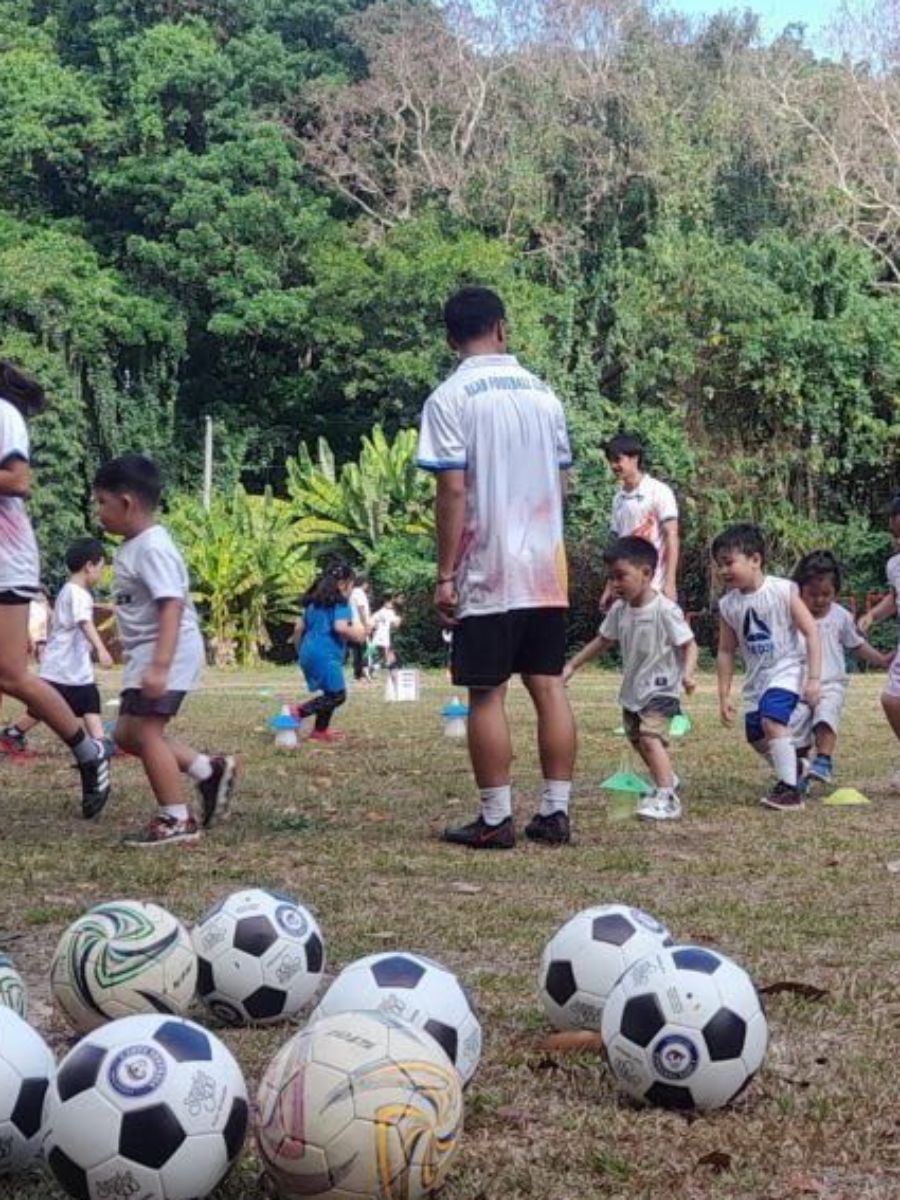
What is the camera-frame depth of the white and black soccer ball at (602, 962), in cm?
464.5
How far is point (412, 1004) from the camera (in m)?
4.062
